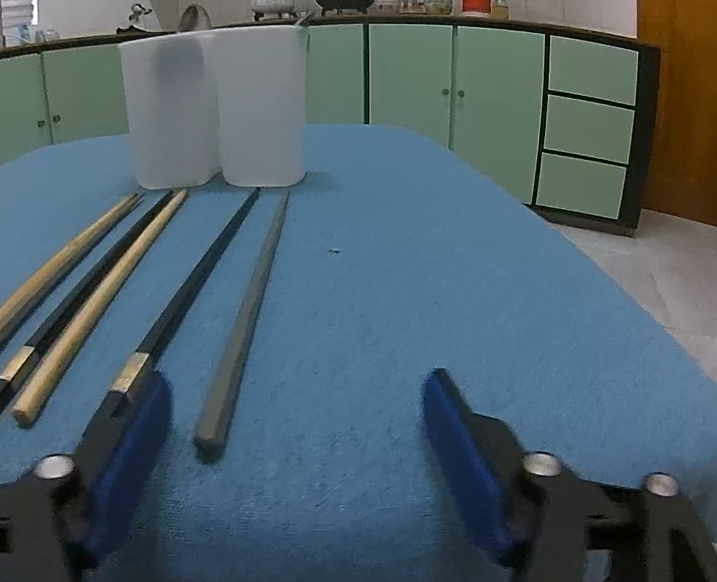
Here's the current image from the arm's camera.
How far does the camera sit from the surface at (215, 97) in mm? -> approximately 309 millimetres
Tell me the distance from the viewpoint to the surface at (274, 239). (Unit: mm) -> approximately 240 millimetres
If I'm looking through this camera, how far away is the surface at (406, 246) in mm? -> approximately 242 millimetres
